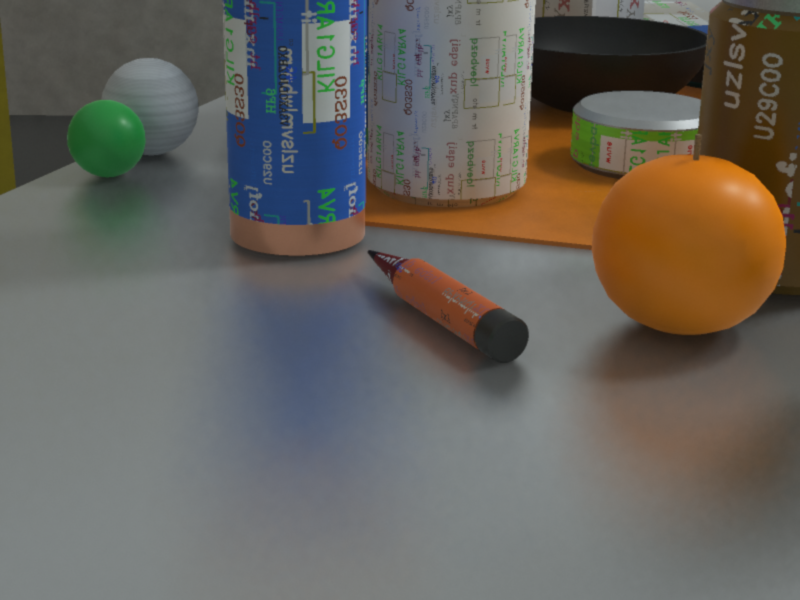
- distance from camera to the ball at (156, 101): 76.1 cm
- far object the marker at (455, 306) vs the bowl at (610, 71): the bowl
- spatial distance the marker at (455, 306) to point (785, 345): 13.5 cm
- proximity winner point (613, 76) vs point (638, 243): point (638, 243)
- est. distance point (460, 185) to the bowl at (610, 71): 20.8 cm
- distance camera to point (386, 160): 69.9 cm
- point (541, 554) z-depth: 39.0 cm
- point (638, 243)–the ball at (156, 101) distance: 34.9 cm
